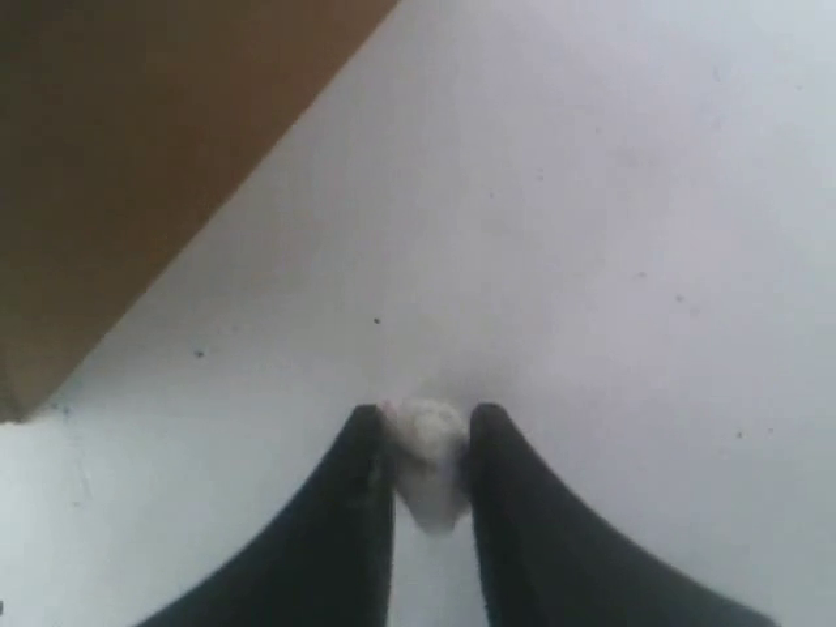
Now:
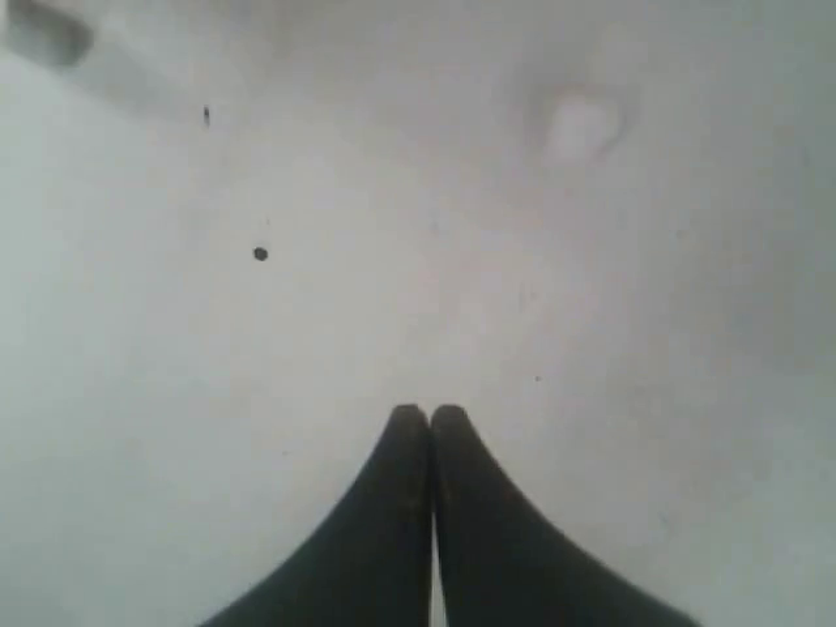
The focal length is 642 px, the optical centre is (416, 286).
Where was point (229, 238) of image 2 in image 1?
out of view
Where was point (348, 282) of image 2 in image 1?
out of view
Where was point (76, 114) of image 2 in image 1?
out of view
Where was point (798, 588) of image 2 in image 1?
out of view
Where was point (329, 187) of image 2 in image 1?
out of view
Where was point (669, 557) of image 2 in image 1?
out of view
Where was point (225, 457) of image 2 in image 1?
out of view
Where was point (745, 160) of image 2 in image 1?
out of view
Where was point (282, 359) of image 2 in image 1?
out of view
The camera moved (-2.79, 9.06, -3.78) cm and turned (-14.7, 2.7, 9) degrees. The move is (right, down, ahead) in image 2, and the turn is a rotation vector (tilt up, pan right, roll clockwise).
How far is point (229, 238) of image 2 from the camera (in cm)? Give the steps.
Match in image 1: out of view, so can't triangulate
Depth ~ 18.7 cm
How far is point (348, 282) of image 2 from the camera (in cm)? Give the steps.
Match in image 1: out of view, so can't triangulate
Depth ~ 18.8 cm
